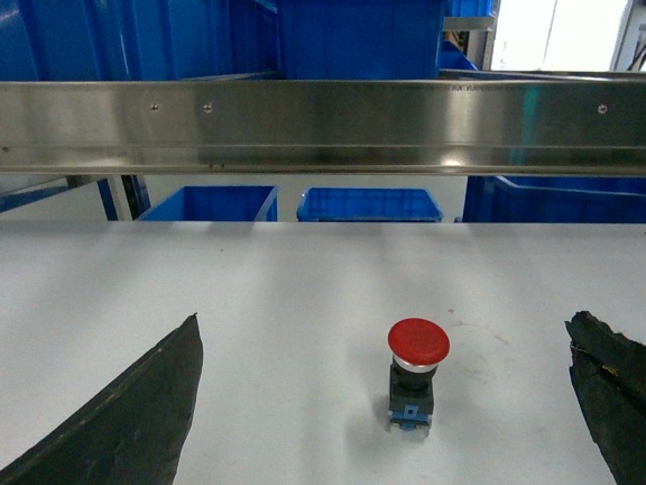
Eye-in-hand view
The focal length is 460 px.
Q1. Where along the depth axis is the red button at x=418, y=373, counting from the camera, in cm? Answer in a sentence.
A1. The image puts the red button at x=418, y=373 at a depth of 28.0cm.

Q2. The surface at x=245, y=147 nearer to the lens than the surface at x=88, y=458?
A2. No

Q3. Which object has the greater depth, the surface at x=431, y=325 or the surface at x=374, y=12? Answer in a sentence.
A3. In terms of distance to the camera, between the surface at x=431, y=325 and the surface at x=374, y=12 the larger belongs to the surface at x=374, y=12.

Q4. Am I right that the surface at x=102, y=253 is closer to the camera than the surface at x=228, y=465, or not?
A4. No

